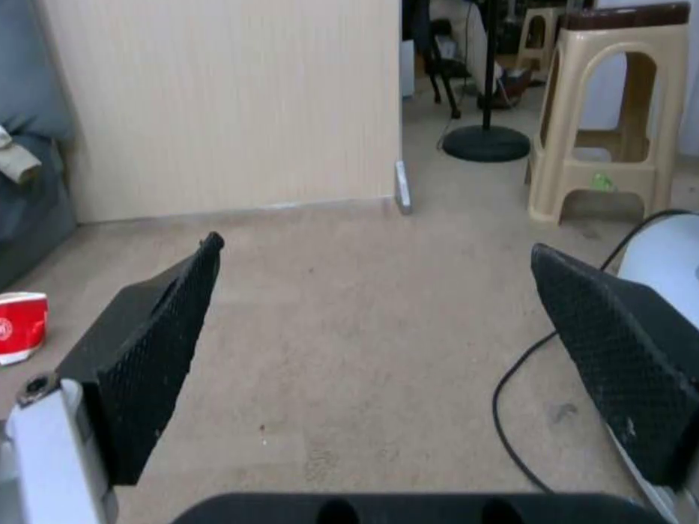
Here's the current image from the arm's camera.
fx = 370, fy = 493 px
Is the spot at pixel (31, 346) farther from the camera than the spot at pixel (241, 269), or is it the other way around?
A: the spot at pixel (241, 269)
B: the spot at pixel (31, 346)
A
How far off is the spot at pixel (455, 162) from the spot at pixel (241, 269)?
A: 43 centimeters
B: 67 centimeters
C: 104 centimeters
C
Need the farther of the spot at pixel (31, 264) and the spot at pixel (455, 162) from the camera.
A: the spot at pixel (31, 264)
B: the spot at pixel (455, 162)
B
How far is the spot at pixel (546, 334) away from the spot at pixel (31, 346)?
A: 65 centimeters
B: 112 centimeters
B
